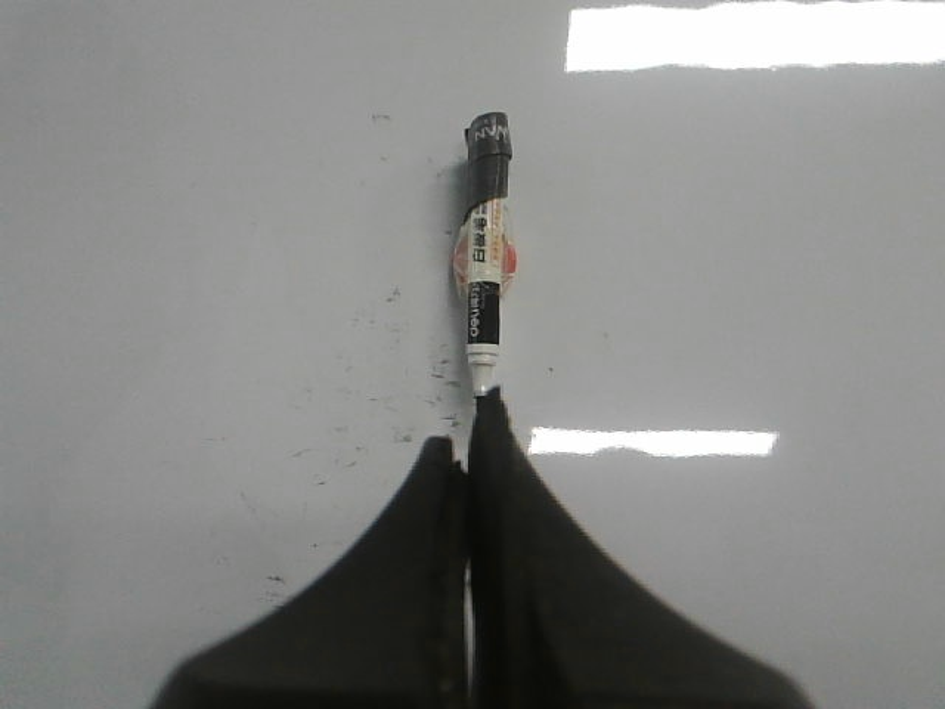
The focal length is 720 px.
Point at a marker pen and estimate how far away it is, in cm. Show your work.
Pixel: (483, 259)
Edge pixels: (455, 254), (514, 254)
Span in pixels = 514 - 455 = 59 px
Actual span ≈ 2.8 cm
Distance = focal length * actual span / span in pixels = 720 * 2.8 / 59 = 34.2 cm
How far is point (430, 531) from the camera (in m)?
0.089
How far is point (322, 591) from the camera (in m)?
0.074
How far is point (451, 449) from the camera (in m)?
0.122
